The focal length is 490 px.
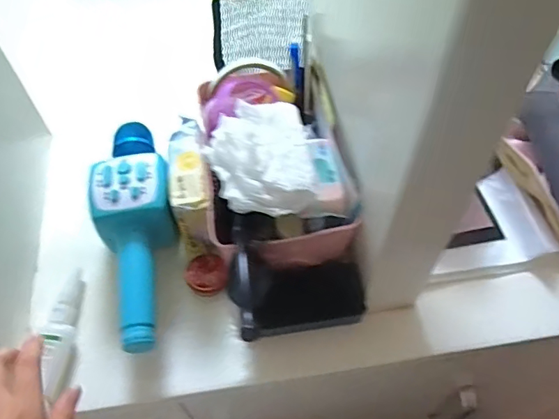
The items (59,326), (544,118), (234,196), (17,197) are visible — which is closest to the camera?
(234,196)

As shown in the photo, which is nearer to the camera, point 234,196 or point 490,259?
point 234,196

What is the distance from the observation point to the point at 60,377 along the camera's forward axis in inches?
16.86

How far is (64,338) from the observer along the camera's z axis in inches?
17.75

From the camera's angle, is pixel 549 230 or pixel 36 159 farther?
pixel 36 159

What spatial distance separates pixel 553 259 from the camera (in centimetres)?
48.6

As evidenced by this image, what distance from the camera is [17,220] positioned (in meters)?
0.600

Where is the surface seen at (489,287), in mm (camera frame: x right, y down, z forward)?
(204, 76, 483)

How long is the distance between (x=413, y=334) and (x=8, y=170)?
1.573 feet

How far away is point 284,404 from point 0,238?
2.748ft

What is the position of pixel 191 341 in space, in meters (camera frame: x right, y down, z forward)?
(-0.082, 0.123, 0.460)

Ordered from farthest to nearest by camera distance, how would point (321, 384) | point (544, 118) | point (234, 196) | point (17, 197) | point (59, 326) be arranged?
point (321, 384) → point (17, 197) → point (544, 118) → point (59, 326) → point (234, 196)

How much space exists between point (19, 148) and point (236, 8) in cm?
110.9

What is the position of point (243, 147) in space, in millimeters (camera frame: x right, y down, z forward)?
(-30, -51, 406)

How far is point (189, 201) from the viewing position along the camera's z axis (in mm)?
453

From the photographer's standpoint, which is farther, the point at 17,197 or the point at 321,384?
the point at 321,384

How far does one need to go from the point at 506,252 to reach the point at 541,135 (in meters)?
0.136

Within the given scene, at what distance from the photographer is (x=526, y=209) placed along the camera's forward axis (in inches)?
20.13

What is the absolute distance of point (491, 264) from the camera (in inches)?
19.30

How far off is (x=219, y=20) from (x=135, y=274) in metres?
1.236

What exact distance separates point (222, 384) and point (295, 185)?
0.623ft

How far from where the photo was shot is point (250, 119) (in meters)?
0.429

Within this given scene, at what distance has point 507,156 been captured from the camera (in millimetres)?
521
